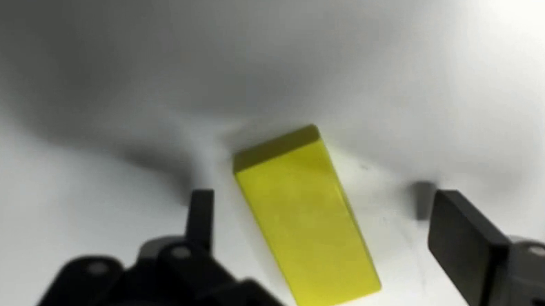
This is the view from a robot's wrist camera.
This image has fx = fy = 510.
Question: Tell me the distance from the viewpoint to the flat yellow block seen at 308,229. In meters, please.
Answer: The camera is 0.159 m from the flat yellow block seen at 308,229.

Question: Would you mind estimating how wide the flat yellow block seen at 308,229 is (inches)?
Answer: Roughly 1.1 in.

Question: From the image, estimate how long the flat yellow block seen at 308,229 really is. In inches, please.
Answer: That's around 2.3 in.

